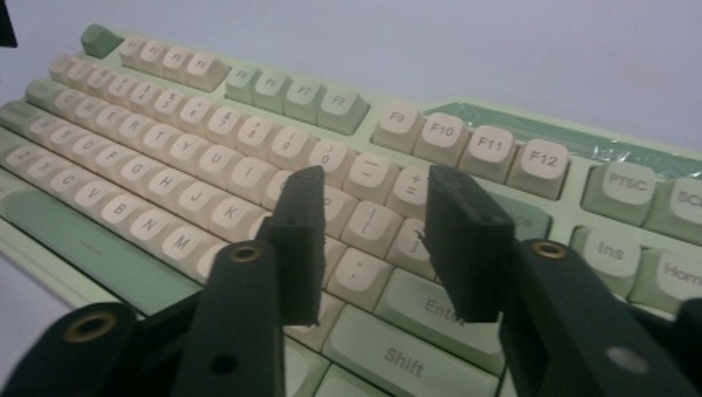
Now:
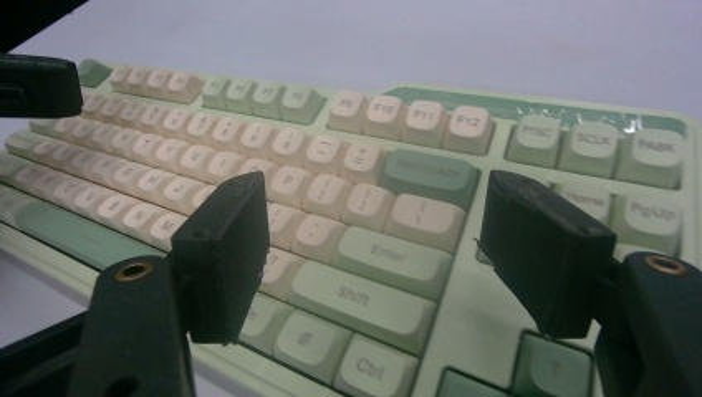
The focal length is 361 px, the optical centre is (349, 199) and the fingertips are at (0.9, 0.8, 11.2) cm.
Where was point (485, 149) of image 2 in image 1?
[558, 193]
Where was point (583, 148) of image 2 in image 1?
[684, 210]
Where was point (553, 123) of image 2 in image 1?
[648, 174]
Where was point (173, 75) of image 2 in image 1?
[193, 56]
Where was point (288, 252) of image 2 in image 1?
[325, 292]
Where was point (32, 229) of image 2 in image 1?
[24, 224]
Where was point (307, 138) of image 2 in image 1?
[350, 154]
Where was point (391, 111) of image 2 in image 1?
[451, 134]
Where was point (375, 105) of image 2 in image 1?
[432, 123]
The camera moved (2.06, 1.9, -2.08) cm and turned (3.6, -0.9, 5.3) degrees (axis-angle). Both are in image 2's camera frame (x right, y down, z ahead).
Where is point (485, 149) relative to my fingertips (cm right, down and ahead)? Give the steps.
Match in image 1: (558, 193)
Lens distortion: small
Without the rotation = (558, 193) rotated by (-3.6, 0.9, -5.3) degrees = (565, 196)
Parallax in x = 565 - 485 = 80 px
Pixels from centre = 565 - 349 = 216 px
Depth = (focal length * move right - pixels from centre * move ahead) / parallax = (361 * 2.06 - 216 * (-2.08)) / 80 = (743.66 - (-449.28)) / 80 = 1192.94 / 80 = 14.9 cm
Right of the camera = (x - centre x) * depth / focal length = (485 - 349) * 14.9 / 361 = 5.6 cm
Down from the camera = (y - centre y) * depth / focal length = (149 - 199) * 14.9 / 361 = -2.1 cm
Offset = (right, down, depth) - fingertips = (5.6, -2.1, 14.9) - (0.9, 0.8, 11.2) = (4.7, -2.9, 3.7) cm
Between the fingers? no
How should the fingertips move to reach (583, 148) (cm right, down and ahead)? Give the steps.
Match in image 1: (684, 210)
Lens distortion: small
Without the rotation = (684, 210) rotated by (-3.6, 0.9, -5.3) degrees = (696, 201)
Parallax in x = 696 - 583 = 113 px
Pixels from centre = 696 - 349 = 347 px
Depth = (focal length * move right - pixels from centre * move ahead) / parallax = (361 * 2.06 - 347 * (-2.08)) / 113 = (743.66 - (-721.76)) / 113 = 1465.42 / 113 = 13.0 cm
Right of the camera = (x - centre x) * depth / focal length = (583 - 349) * 13.0 / 361 = 8.4 cm
Down from the camera = (y - centre y) * depth / focal length = (148 - 199) * 13.0 / 361 = -1.8 cm
Offset = (right, down, depth) - fingertips = (8.4, -1.8, 13.0) - (0.9, 0.8, 11.2) = (7.5, -2.6, 1.8) cm
Between the fingers? no
